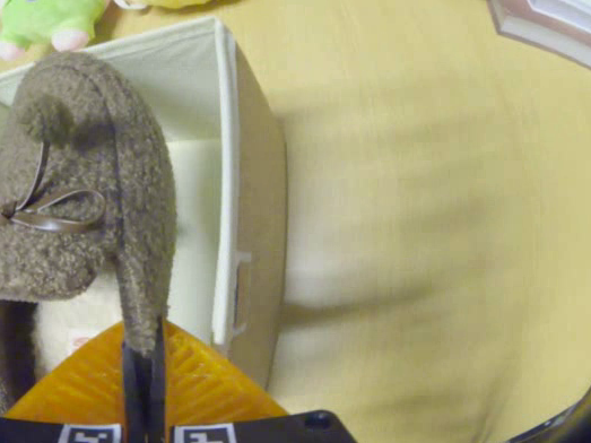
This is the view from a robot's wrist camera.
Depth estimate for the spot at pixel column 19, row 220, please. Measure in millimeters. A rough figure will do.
106

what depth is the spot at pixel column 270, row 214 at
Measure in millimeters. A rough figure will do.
226

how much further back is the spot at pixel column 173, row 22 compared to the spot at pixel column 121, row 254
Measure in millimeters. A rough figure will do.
239

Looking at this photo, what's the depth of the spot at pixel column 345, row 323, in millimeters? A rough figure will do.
290

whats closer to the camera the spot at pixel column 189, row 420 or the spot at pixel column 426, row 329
spot at pixel column 189, row 420

